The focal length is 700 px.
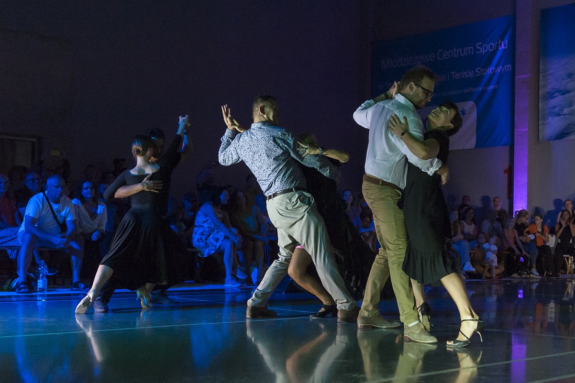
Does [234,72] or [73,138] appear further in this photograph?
[234,72]

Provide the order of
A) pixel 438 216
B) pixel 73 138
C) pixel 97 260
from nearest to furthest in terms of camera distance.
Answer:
pixel 438 216
pixel 97 260
pixel 73 138

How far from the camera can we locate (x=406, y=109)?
4.13 metres

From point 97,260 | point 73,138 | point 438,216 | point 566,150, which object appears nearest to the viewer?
point 438,216

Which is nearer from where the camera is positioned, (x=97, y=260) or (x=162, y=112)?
(x=97, y=260)

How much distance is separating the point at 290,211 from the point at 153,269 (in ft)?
4.90

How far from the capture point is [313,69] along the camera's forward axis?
51.8 feet

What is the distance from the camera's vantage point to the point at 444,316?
5.40m

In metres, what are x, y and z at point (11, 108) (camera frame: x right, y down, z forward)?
(-4.43, -1.34, 11.30)

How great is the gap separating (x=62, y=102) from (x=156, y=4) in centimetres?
272

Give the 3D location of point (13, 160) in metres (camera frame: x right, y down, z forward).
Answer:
(-4.50, -0.51, 11.57)

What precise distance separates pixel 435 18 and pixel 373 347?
45.6 ft

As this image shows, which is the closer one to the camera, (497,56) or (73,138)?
(73,138)

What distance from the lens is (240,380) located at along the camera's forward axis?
281 centimetres

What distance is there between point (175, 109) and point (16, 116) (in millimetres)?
3050

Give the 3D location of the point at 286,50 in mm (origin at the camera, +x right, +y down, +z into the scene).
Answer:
(-17, -3080, 15269)

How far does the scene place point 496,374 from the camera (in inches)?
119

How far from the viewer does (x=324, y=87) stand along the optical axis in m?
16.0

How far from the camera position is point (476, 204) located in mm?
15600

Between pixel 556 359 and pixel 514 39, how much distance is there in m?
12.6

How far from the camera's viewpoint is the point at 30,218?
765cm

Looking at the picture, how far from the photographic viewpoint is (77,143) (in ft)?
39.6

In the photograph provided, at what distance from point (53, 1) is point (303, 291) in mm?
7140
